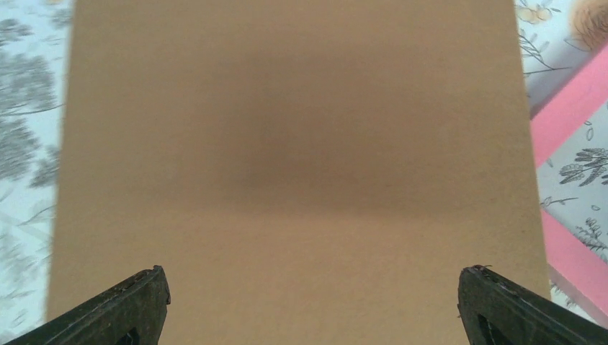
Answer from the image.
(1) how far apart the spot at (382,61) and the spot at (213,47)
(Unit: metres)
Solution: Roughly 0.118 m
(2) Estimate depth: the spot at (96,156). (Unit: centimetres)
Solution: Roughly 22.2 cm
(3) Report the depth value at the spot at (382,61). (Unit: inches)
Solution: Roughly 8.1 in
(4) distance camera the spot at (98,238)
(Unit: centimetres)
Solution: Roughly 21.4 cm
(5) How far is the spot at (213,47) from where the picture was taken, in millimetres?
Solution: Roughly 222 mm
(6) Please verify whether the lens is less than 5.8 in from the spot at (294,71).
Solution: No
